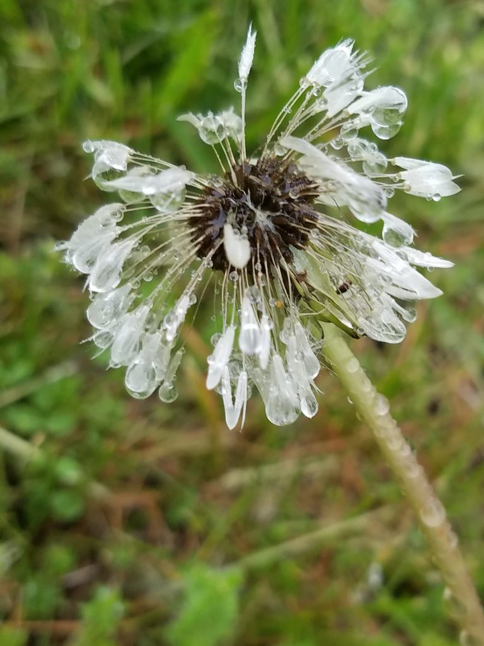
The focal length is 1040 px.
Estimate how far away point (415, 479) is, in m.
0.105
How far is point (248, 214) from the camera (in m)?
0.096
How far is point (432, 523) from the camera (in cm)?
10.6
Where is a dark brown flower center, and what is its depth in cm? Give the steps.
Position in the image: (258, 211)
Edge pixels: (191, 234), (314, 192)
Span in the image = √((314 − 191)² + (234 − 192)²) = 130 px
Real span ≈ 1.2 cm
Distance = focal length × real span / span in the image = 1040 × 1.2 / 130 = 9.6 cm
